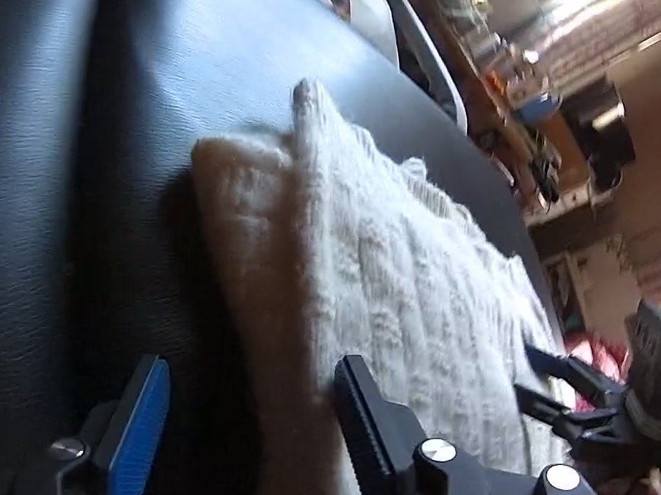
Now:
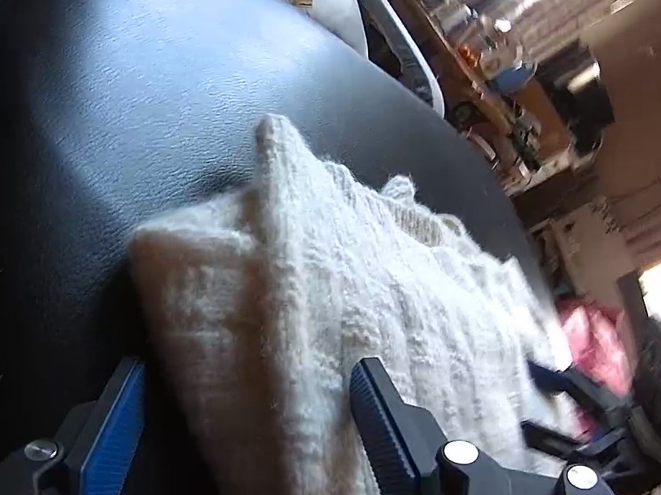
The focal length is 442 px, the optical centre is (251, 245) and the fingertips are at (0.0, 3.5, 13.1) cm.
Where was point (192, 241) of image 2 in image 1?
[243, 148]
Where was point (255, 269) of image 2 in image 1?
[291, 176]
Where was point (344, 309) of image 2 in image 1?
[360, 217]
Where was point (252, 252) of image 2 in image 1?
[289, 166]
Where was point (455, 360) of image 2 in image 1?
[455, 296]
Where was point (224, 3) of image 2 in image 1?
[280, 2]
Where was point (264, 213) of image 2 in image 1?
[299, 140]
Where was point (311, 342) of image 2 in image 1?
[333, 230]
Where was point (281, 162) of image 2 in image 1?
[314, 110]
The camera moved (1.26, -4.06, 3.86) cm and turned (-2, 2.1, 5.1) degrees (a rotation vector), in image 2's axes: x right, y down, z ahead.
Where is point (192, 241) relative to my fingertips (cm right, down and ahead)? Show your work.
In image 1: (243, 148)
Lens distortion: small
Corrected for the turn = (243, 148) rotated by (2, -2.1, -5.1) degrees = (217, 133)
Parallax in y = 133 - 241 = -108 px
Pixels from centre = 133 - 245 = -112 px
Depth = (focal length × move down - pixels from centre × move ahead) / parallax = (442 × (-4.06) - (-112) × 3.86) / (-108) = (-1794.52 - (-432.32)) / (-108) = -1362.2 / (-108) = 12.6 cm
Right of the camera = (x - centre x) × depth / focal length = (192 - 251) × 12.6 / 442 = -1.7 cm
Down from the camera = (y - centre y) × depth / focal length = (241 - 245) × 12.6 / 442 = -0.1 cm
Offset = (right, down, depth) - fingertips = (-1.7, -0.1, 12.6) - (0.0, 3.5, 13.1) = (-1.7, -3.6, -0.5) cm
Is that point where the fingertips would close? no
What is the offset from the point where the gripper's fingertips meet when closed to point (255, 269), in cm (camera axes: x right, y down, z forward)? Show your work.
In image 1: (291, 176)
Lens distortion: small
Corrected for the turn = (291, 176) rotated by (2, -2.1, -5.1) degrees = (268, 158)
Parallax in y = 158 - 269 = -111 px
Pixels from centre = 158 - 245 = -87 px
Depth = (focal length × move down - pixels from centre × move ahead) / parallax = (442 × (-4.06) - (-87) × 3.86) / (-111) = (-1794.52 - (-335.82)) / (-111) = -1458.7 / (-111) = 13.1 cm
Right of the camera = (x - centre x) × depth / focal length = (255 - 251) × 13.1 / 442 = 0.1 cm
Down from the camera = (y - centre y) × depth / focal length = (269 - 245) × 13.1 / 442 = 0.7 cm
Offset = (right, down, depth) - fingertips = (0.1, 0.7, 13.1) - (0.0, 3.5, 13.1) = (0.1, -2.8, 0.0) cm
Is that point where the fingertips would close? no
